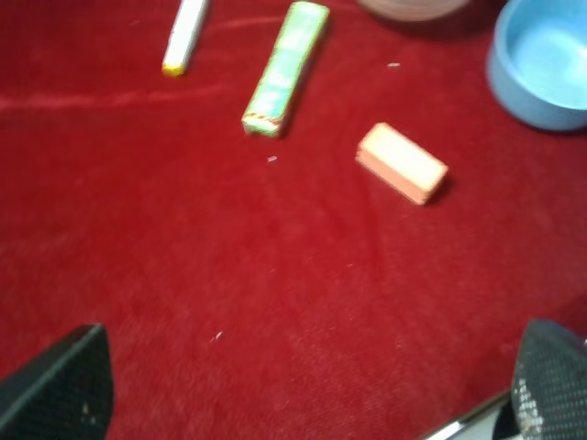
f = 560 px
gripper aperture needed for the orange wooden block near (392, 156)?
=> 3.9 centimeters
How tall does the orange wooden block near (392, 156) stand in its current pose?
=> 3.4 centimeters
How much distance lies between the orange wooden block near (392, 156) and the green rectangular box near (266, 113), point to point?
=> 11.2 centimeters
